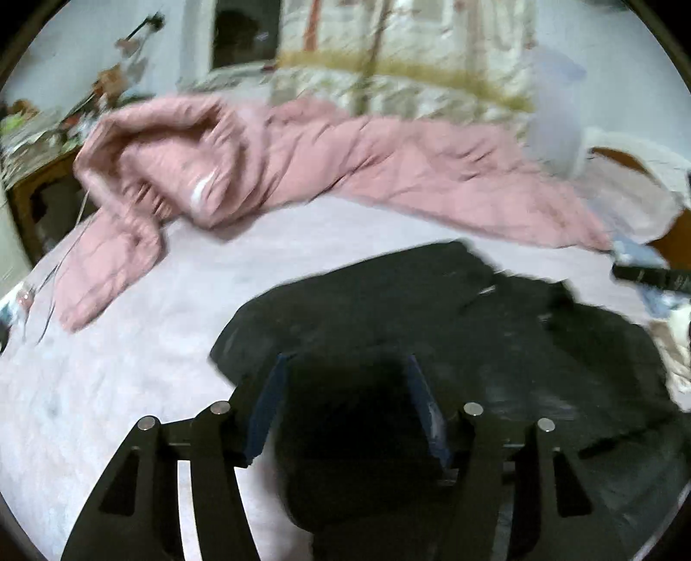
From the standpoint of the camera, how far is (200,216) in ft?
1.057

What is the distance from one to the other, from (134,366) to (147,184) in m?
0.324

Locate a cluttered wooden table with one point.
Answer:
(39, 173)

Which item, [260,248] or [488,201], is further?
[488,201]

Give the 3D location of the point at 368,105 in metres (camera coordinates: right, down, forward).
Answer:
(0.107, -0.771, 0.932)

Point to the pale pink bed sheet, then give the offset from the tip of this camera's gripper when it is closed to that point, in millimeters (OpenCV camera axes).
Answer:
(130, 367), offset (-219, 48, 68)

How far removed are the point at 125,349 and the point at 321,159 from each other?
1.523 ft

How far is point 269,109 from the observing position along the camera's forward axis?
2.047 feet

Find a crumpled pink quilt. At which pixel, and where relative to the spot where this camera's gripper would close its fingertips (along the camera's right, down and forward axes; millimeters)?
(302, 164), offset (-77, -272, 340)

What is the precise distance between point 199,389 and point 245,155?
36.0 centimetres

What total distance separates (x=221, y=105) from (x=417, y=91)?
3.037 ft

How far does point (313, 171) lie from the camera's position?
48.4 centimetres

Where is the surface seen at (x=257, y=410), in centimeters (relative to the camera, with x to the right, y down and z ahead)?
(-2.8, 4.0, 7.6)

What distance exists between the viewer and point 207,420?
6.4 centimetres

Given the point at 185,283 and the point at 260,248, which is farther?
the point at 260,248

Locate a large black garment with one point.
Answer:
(454, 311)

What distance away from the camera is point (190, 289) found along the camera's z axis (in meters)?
0.296

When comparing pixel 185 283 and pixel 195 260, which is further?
pixel 195 260

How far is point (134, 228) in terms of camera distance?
0.306m

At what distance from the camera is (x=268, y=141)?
1.517 ft

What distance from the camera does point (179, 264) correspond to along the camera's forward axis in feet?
1.089
